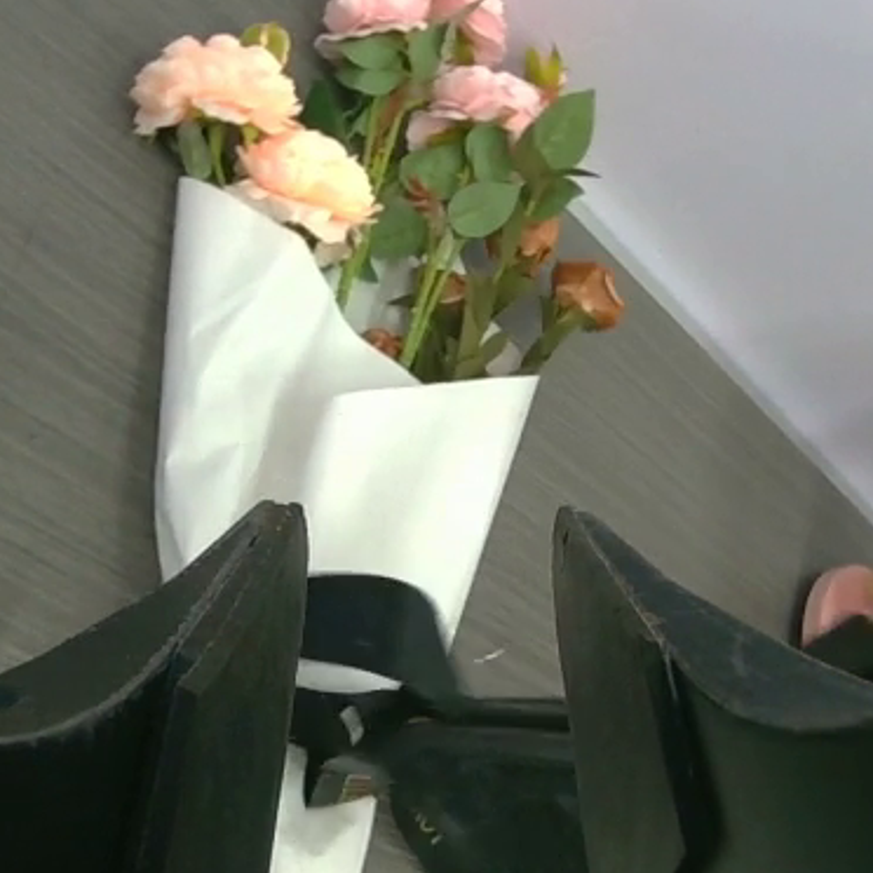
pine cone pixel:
can't see any pine cone
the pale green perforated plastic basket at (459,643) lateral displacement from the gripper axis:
not found
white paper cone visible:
yes
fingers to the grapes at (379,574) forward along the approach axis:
grapes not visible
